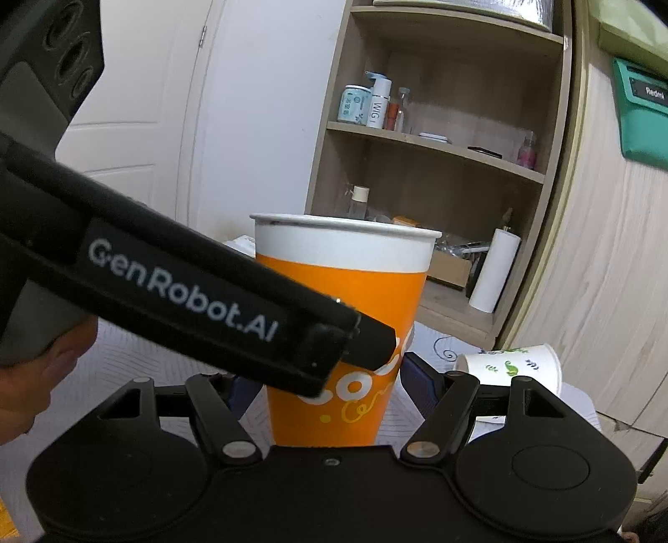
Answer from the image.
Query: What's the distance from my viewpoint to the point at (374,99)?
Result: 587 millimeters.
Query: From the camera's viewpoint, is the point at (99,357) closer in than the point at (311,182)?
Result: yes
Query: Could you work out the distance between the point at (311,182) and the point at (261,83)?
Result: Roughly 717 millimeters in a straight line.
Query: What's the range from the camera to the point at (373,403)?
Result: 123 millimeters, roughly.
